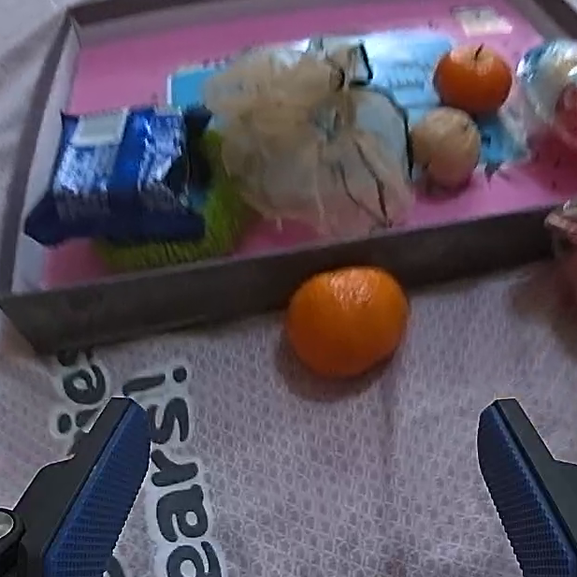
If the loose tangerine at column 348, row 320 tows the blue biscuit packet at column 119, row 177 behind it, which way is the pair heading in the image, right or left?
Right
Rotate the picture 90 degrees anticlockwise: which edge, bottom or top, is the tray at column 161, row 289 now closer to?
Bottom
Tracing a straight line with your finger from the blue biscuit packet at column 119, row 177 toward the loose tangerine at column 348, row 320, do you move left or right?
Right
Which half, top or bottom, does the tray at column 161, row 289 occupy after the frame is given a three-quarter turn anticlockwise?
Top
